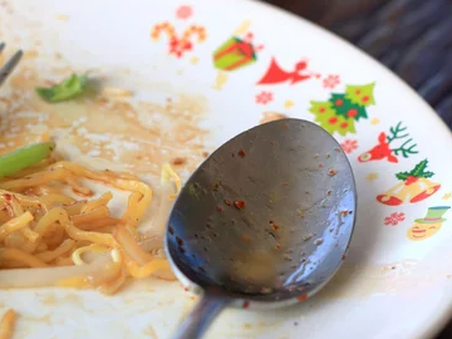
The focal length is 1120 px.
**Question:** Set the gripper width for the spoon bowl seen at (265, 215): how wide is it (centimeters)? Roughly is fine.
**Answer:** about 4 cm

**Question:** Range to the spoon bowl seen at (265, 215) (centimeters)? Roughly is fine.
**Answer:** about 27 cm

